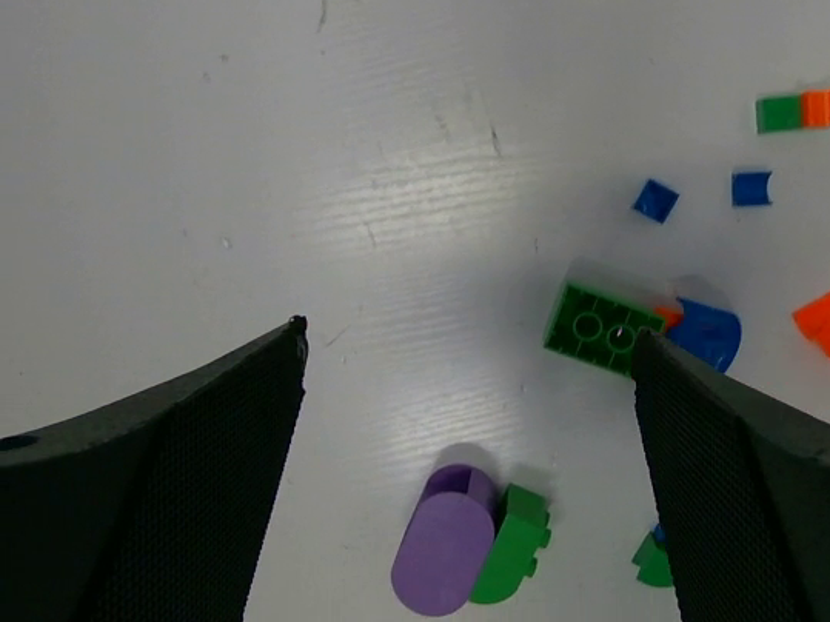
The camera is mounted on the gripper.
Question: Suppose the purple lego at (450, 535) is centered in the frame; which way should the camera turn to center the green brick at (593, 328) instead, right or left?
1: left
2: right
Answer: 2

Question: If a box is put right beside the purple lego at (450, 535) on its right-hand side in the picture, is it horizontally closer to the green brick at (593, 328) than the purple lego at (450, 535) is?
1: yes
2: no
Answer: 1

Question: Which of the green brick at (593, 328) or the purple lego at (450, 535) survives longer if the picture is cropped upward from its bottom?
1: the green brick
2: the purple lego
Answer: 1

